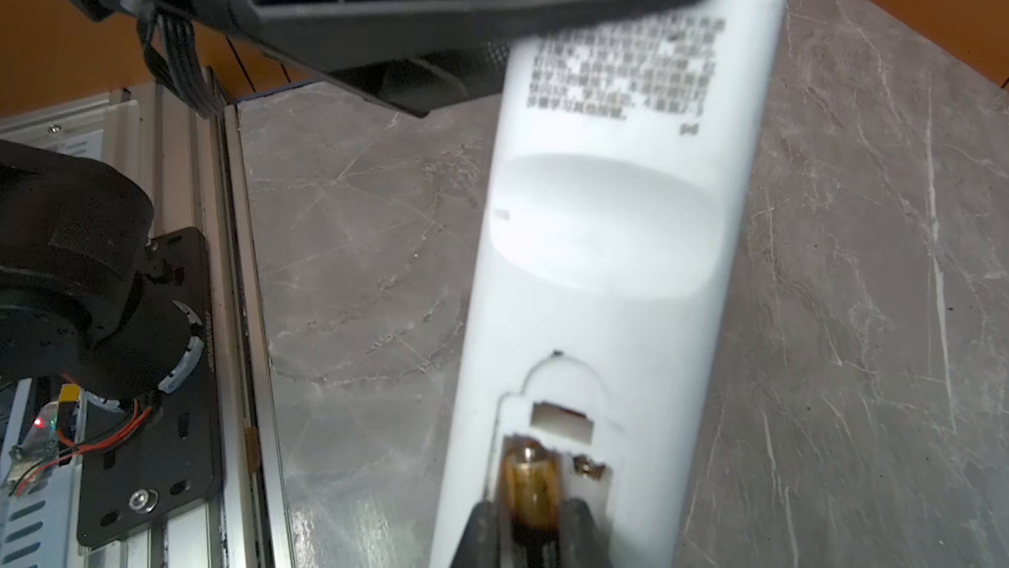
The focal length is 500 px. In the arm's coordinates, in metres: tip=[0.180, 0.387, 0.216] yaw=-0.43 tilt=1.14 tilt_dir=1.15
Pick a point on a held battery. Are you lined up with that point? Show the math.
Held battery: at (529, 475)
Where the gripper would land, going straight down: (534, 526)
Offset right in the picture ≈ -0.001 m
Offset up in the picture ≈ 0.005 m
Picture right, in the arm's axes = (cos(yaw), sin(yaw)) = (cos(-0.43), sin(-0.43)) = (0.909, -0.417)
Picture up, in the arm's axes = (-sin(yaw), cos(yaw)) = (0.417, 0.909)
Move = offset right × picture right + offset up × picture up = -0.001 × (0.909, -0.417) + 0.005 × (0.417, 0.909) = (0.001, 0.005) m
Target = tip + move = (0.180, 0.387) + (0.001, 0.005) = (0.181, 0.392) m
Length of the move = √(0.001² + 0.005²) = 0.005 m
Lined up (within 0.02 m)? 0.005 < 0.02, so yes
